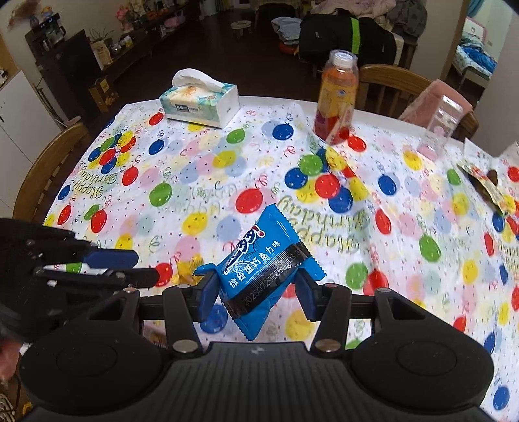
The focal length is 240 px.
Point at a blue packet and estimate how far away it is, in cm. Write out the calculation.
Location: (256, 273)
Endpoints: (224, 304), (299, 238)
Size in pixels = √((299 − 224)² + (304 − 238)²) = 100 px
Real size ≈ 6.0 cm
Depth = focal length × real size ÷ size in pixels = 240 × 6.0 ÷ 100 = 14.4 cm
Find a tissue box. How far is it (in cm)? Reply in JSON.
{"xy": [188, 103], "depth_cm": 45.0}
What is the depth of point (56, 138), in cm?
53.9
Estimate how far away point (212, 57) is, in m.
2.124
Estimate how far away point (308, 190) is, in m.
0.400
